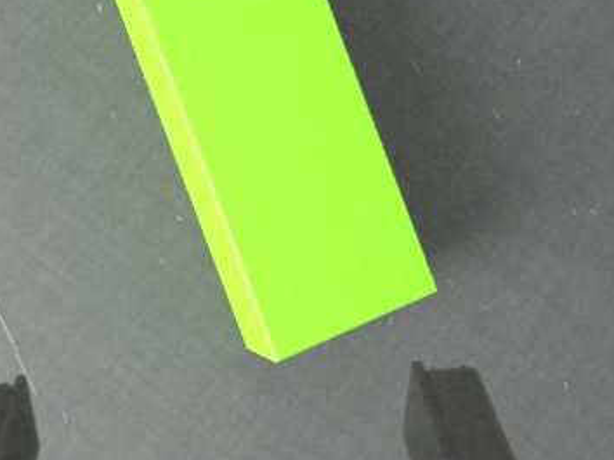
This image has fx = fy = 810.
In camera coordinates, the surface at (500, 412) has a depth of 25.8 centimeters.
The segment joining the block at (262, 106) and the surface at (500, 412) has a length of 12.3 centimeters.
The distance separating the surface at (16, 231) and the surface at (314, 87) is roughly 8.9 centimeters.
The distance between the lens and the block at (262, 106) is 20.5 centimeters.
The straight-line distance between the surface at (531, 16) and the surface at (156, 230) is 13.9 centimeters.
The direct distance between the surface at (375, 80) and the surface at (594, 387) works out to 11.8 centimeters.
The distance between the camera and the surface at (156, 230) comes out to 22.6 centimeters.
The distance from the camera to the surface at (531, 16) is 26.5 centimeters.
